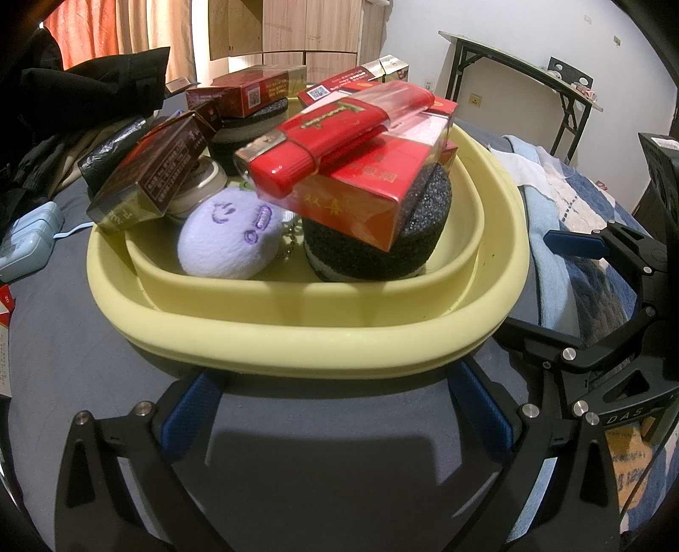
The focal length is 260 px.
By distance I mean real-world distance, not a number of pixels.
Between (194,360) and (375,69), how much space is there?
247 millimetres

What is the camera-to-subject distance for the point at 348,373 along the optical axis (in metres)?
0.082

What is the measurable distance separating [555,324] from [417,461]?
0.462 feet

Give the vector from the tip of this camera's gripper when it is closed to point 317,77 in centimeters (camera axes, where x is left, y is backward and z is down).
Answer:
(14.5, -114.9, -135.0)

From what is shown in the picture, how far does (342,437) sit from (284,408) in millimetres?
30

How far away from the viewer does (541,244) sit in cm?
18.6

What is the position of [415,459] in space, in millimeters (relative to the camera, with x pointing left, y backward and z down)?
(-36, -100, 84)

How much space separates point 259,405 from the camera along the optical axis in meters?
0.111

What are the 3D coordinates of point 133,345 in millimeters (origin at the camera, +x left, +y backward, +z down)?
(127, -119, 38)

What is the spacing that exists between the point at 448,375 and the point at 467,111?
2048 mm

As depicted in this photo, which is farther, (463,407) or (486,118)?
(486,118)

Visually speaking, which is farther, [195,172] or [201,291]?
[195,172]

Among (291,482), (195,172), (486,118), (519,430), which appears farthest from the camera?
(486,118)

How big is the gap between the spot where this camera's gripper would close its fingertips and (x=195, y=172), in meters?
0.138

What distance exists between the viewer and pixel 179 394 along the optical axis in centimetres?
8.2

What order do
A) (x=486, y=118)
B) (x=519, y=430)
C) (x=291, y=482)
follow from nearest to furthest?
(x=519, y=430) → (x=291, y=482) → (x=486, y=118)

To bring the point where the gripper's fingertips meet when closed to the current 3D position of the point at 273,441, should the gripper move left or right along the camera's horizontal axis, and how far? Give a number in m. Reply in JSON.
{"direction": "left", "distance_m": 0.031}

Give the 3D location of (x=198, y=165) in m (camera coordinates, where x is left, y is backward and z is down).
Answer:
(0.092, -0.138, -0.076)

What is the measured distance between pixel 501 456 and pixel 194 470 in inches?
5.19

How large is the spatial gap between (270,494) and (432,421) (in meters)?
0.085

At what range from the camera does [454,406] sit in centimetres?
11.6

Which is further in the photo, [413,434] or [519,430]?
[413,434]

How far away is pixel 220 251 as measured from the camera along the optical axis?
0.355 ft

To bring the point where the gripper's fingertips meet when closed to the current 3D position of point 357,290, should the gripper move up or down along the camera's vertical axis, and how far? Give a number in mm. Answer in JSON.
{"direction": "up", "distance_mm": 32}

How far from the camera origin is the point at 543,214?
19.5 centimetres

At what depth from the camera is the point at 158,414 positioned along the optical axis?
0.068m

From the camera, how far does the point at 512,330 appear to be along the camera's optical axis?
0.124 m
